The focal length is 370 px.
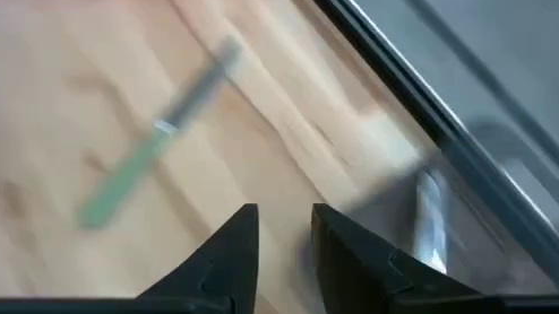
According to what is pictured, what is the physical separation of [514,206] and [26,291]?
38.1 centimetres

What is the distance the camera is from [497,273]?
0.322 m

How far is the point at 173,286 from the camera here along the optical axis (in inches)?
2.38

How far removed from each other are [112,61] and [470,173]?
0.337 m

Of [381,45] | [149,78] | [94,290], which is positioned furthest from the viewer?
[381,45]

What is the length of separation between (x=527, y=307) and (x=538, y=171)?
297 millimetres

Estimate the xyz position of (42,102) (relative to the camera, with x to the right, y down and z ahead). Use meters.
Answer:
(-0.206, -0.048, 0.307)

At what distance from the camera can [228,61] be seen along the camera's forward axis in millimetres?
356

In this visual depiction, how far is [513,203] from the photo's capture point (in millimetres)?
310

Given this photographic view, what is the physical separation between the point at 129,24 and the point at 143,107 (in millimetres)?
95

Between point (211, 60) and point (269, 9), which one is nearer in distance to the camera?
point (211, 60)

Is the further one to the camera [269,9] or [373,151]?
[269,9]

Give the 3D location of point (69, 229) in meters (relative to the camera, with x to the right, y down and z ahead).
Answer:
(-0.162, 0.056, 0.273)

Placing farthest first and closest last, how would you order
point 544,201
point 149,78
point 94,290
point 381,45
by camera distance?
point 381,45 → point 149,78 → point 544,201 → point 94,290

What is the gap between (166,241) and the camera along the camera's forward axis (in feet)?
0.930

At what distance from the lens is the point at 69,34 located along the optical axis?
13.27 inches

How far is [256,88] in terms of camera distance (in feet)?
1.150

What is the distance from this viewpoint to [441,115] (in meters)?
0.357

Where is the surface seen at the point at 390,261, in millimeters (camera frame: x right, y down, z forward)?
(21, 20, 73)

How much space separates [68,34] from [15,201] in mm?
164

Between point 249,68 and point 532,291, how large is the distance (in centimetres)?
31.1

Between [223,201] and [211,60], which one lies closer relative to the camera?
[223,201]

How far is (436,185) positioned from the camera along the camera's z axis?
333mm
